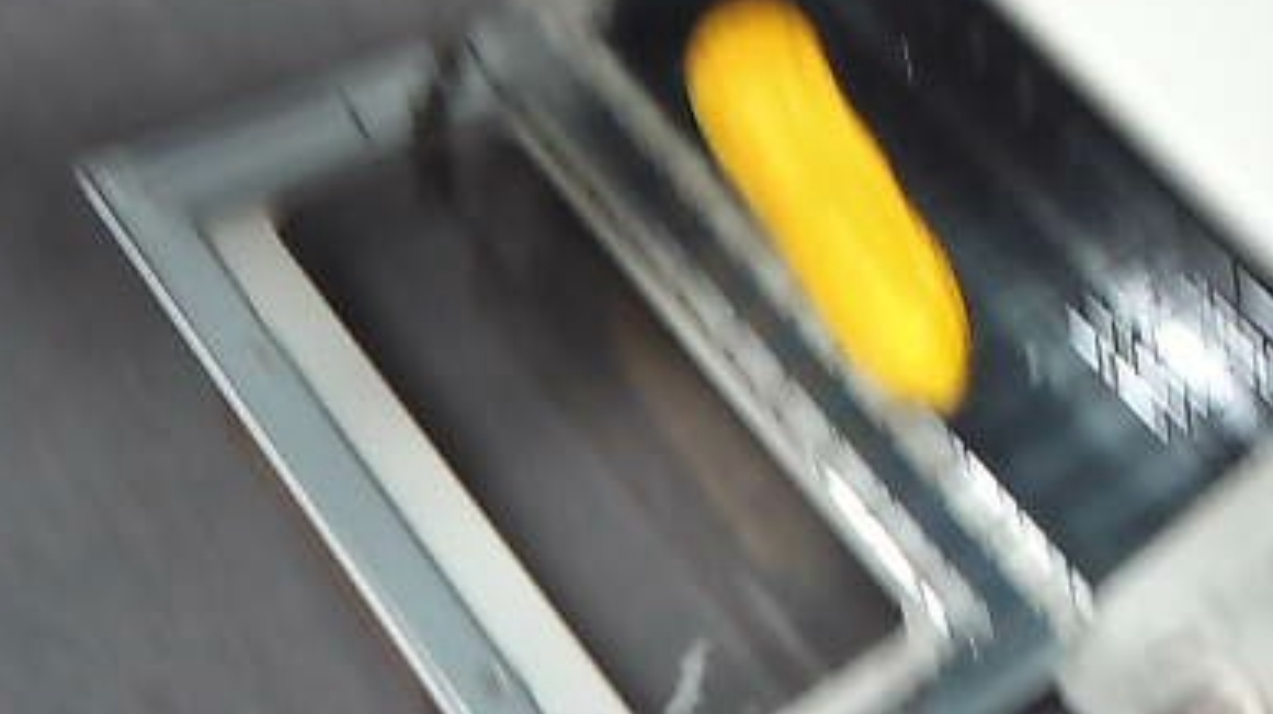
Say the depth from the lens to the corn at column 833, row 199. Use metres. 0.414 metres
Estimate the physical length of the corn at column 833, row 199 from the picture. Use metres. 0.137 metres
